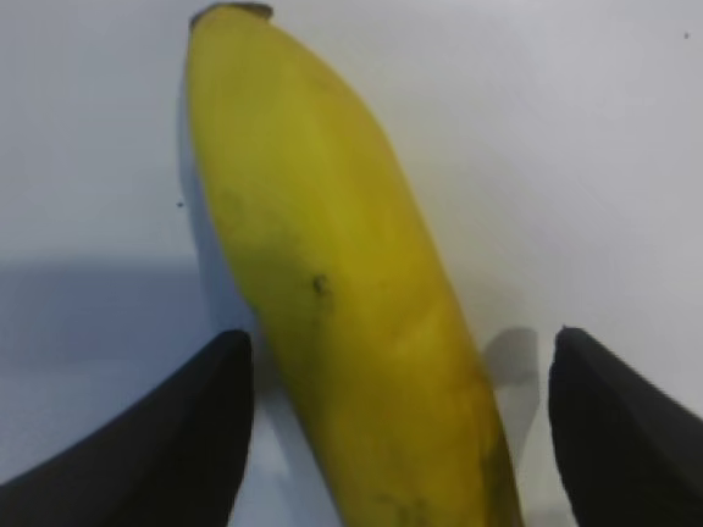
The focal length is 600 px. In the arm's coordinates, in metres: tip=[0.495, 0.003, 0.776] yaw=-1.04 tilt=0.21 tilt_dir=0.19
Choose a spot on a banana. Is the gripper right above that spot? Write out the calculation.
Banana: at (324, 237)
Going straight down, the gripper lands at: (404, 390)
Offset right in the image ≈ -0.014 m
Offset up in the image ≈ 0.037 m
Image right, in the arm's axes = (cos(yaw), sin(yaw)) = (cos(-1.04), sin(-1.04)) = (0.506, -0.862)
Image up, in the arm's axes = (-sin(yaw), cos(yaw)) = (0.862, 0.506)
Move = offset right × image right + offset up × image up = -0.014 × (0.506, -0.862) + 0.037 × (0.862, 0.506) = (0.025, 0.031) m
New position = tip + move = (0.495, 0.003) + (0.025, 0.031) = (0.520, 0.034) m
Distance to move = √(0.025² + 0.031²) = 0.040 m
Lined up (within 0.02 m)? 0.040 ≥ 0.02, so no
